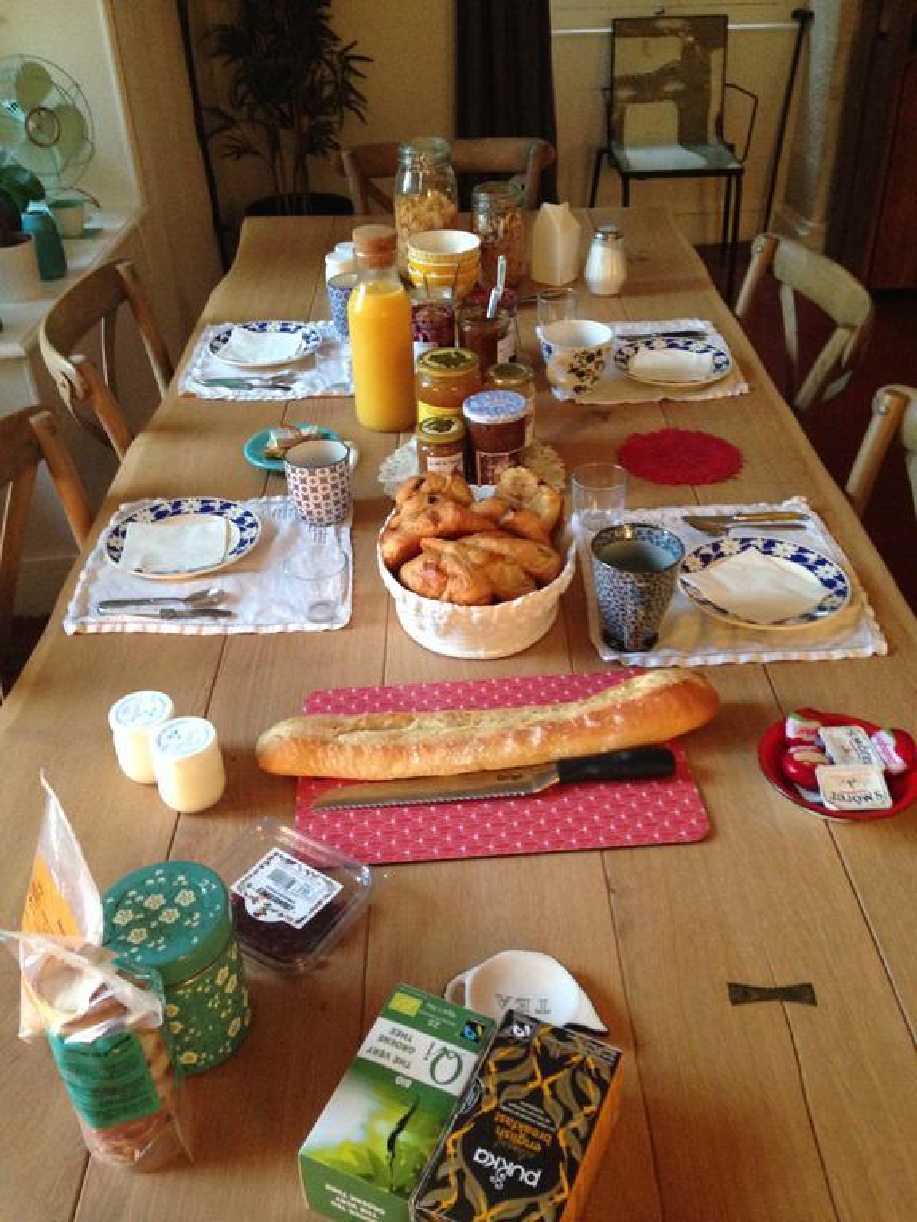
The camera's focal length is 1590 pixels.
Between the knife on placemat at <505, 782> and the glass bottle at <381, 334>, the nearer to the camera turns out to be the knife on placemat.
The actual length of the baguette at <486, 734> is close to 0.43 meters.
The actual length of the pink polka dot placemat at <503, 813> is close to 0.36 meters.
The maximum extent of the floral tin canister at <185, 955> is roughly 0.15 meters.
